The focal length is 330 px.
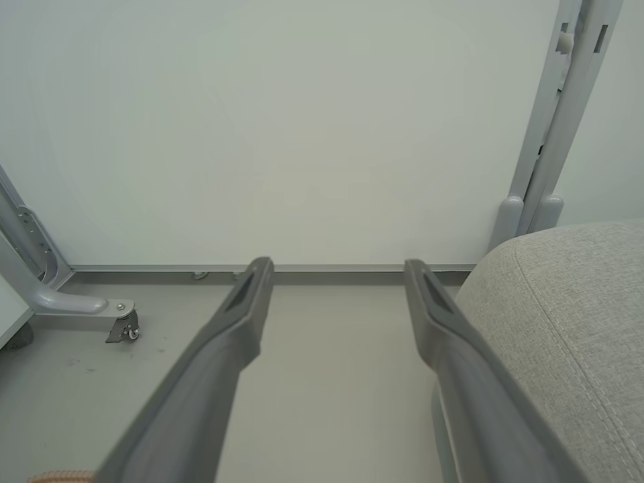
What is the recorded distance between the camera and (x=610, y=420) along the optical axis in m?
0.19

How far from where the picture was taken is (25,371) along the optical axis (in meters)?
0.63

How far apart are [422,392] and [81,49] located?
75.6cm

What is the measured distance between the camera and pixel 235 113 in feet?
1.72

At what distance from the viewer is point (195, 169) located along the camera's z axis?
589 millimetres

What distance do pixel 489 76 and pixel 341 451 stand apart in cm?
58.9

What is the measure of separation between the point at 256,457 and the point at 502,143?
0.62 m

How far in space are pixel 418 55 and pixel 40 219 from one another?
2.605 feet

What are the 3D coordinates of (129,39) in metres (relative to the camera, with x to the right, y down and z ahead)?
(-0.280, -0.294, 0.469)

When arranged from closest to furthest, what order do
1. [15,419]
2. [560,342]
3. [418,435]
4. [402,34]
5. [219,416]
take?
[219,416], [560,342], [402,34], [418,435], [15,419]

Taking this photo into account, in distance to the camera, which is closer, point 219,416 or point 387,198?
point 219,416

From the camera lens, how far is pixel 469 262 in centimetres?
66.5

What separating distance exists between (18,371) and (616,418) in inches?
35.46

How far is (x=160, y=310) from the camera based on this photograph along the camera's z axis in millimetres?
735

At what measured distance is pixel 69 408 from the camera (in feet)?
1.83

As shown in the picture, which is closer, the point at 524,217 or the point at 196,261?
the point at 524,217

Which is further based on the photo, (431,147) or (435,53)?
(431,147)

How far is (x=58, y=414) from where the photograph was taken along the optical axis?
55.2 cm

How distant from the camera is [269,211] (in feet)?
2.07

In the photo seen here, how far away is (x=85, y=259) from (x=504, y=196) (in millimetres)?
884

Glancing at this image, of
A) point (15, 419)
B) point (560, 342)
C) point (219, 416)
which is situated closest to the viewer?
point (219, 416)

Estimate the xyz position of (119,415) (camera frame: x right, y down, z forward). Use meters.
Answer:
(-0.340, 0.293, 0.546)

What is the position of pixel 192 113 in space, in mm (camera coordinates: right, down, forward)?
(-209, -207, 529)
